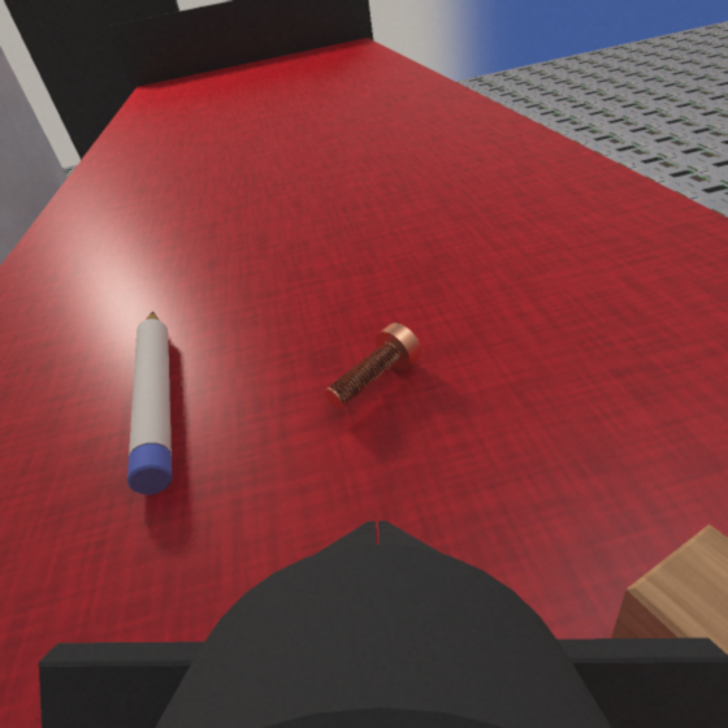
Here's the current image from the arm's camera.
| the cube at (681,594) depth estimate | 131 millimeters |
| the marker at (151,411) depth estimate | 244 millimeters |
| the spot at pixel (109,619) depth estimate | 185 millimeters |
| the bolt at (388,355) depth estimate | 252 millimeters |
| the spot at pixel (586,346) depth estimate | 257 millimeters |
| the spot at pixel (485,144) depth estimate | 507 millimeters |
